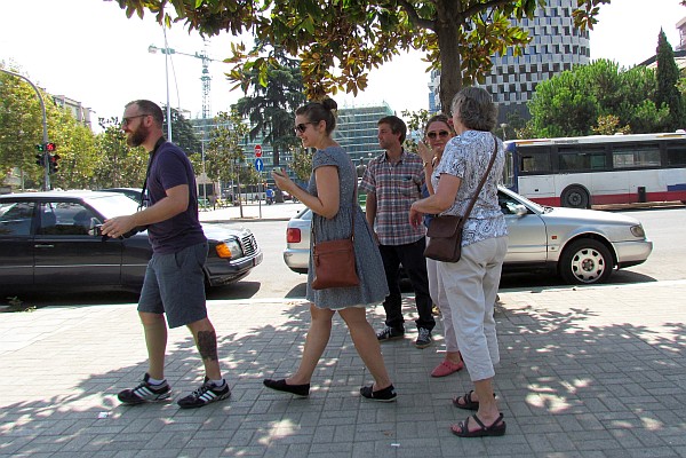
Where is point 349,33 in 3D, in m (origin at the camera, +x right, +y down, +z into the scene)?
(0.08, -2.42, 7.00)

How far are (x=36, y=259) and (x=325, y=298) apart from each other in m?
5.74

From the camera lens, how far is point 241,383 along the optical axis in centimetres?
411

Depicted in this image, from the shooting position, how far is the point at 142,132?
361 cm

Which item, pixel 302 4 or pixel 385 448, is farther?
pixel 302 4

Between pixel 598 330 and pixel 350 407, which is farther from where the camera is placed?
pixel 598 330

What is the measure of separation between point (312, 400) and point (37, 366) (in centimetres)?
259

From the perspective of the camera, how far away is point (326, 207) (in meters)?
3.31

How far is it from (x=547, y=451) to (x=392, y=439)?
2.59 ft

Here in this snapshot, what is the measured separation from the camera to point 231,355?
4828mm

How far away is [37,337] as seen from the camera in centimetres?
572

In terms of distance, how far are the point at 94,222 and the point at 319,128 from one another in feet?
16.0

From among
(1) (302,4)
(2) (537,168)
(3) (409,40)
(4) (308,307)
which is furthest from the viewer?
(2) (537,168)

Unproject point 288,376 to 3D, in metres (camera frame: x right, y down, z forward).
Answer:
(-0.41, 1.10, 4.21)

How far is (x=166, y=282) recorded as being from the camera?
353cm

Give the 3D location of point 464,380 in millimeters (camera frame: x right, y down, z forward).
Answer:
(848, 1055, 3922)

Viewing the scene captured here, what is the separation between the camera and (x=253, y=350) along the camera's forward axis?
4.94m

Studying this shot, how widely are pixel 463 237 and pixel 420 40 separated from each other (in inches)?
219

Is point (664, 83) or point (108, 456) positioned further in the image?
point (664, 83)

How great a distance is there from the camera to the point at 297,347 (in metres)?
4.98

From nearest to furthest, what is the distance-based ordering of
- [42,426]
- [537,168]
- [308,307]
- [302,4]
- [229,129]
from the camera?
[42,426] < [302,4] < [308,307] < [537,168] < [229,129]

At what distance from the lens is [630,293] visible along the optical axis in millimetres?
6402

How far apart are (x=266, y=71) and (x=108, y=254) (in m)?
3.30
